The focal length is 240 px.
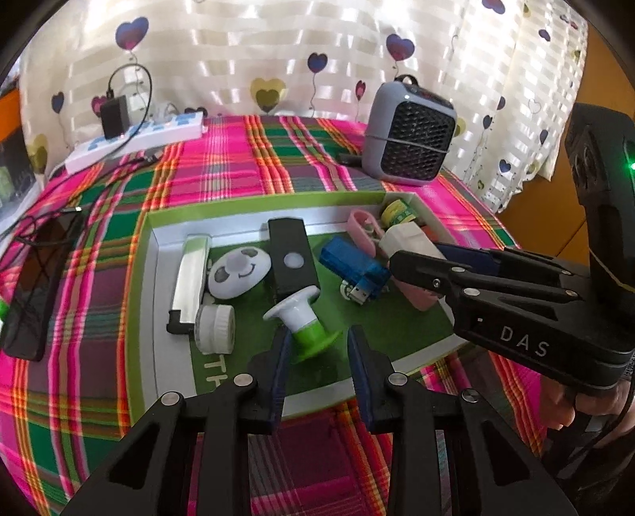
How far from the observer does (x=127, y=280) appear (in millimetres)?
143

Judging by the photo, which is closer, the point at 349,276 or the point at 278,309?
the point at 278,309

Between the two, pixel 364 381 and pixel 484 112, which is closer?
pixel 364 381

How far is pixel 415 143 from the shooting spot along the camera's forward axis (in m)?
0.241

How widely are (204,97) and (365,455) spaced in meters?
0.524

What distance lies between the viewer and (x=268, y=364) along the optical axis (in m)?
0.088

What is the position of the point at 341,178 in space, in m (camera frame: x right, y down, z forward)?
(0.029, -0.108, 0.273)

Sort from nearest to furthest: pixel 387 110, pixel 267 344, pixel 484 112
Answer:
1. pixel 267 344
2. pixel 387 110
3. pixel 484 112

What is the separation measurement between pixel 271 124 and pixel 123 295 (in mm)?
362

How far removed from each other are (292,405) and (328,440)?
2.9 cm

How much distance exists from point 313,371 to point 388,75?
0.559m

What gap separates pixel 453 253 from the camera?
14.8 centimetres

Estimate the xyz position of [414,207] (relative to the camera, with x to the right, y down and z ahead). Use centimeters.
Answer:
(9.6, -6.1, 22.1)

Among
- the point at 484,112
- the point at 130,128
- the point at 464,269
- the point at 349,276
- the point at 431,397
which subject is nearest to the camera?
the point at 431,397

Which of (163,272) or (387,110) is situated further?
(387,110)

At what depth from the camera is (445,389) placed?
0.139 metres

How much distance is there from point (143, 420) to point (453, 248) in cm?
18.6

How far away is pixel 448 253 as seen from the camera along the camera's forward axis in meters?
0.150

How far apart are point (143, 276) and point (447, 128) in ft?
1.110

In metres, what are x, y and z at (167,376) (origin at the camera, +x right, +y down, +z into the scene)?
(-0.085, 0.061, 0.111)

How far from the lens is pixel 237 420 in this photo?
2.31 inches

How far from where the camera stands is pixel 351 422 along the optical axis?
0.119 metres

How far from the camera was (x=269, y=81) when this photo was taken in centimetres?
34.3
